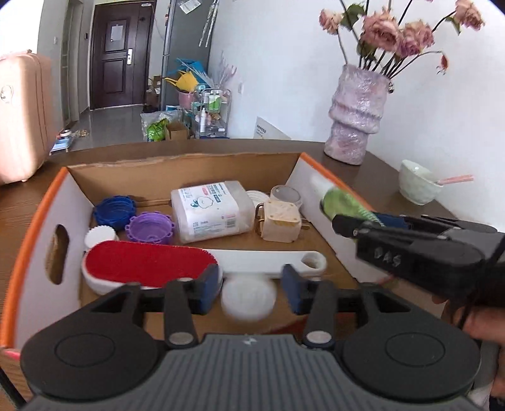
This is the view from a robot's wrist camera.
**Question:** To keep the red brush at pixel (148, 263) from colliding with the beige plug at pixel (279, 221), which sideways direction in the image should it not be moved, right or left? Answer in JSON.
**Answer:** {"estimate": "right"}

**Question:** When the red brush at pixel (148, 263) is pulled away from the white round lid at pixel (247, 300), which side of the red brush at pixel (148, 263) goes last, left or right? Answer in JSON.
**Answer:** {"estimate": "right"}

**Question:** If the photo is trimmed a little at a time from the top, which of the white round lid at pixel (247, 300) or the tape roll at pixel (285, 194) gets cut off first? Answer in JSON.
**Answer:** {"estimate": "the tape roll"}

